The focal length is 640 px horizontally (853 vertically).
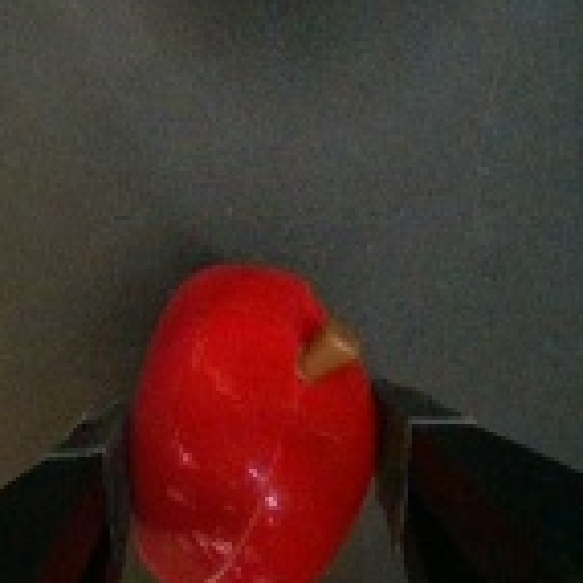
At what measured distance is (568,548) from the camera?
0.270 feet

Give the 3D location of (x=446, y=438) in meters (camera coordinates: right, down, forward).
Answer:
(0.027, 0.019, 0.115)

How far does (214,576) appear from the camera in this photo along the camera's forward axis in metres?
0.120

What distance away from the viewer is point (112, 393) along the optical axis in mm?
174

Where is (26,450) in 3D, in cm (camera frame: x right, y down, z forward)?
(-7.6, 3.4, 17.4)

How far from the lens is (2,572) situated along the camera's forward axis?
0.076 meters

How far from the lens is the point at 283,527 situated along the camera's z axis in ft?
0.390

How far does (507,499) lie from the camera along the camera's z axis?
94mm

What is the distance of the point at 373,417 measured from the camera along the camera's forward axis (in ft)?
0.434

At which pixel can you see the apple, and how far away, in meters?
(254, 438), 0.118 meters

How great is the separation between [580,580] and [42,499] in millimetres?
73

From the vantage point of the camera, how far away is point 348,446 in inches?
4.97
